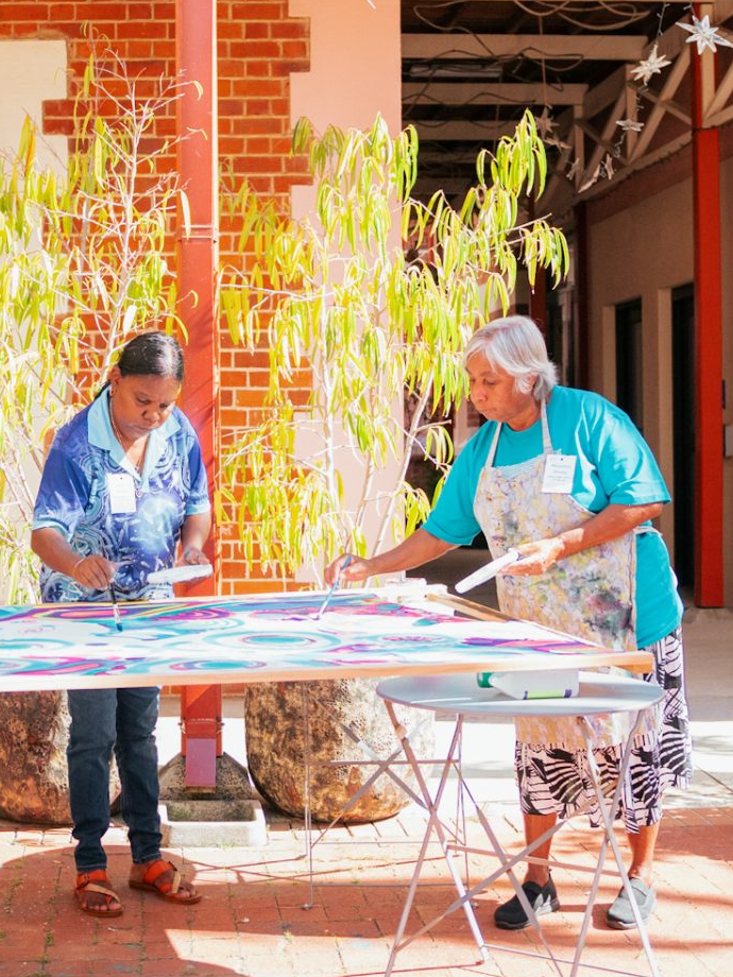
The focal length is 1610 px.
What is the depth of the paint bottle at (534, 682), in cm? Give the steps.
Endpoints: (479, 686), (578, 682)
Real span ≈ 21.1 cm
Apparent span = √((578 − 479)² + (686 − 682)²) = 99 px
Distance from the camera = focal length × real span / apparent span = 1610 × 21.1 / 99 = 343.1 cm
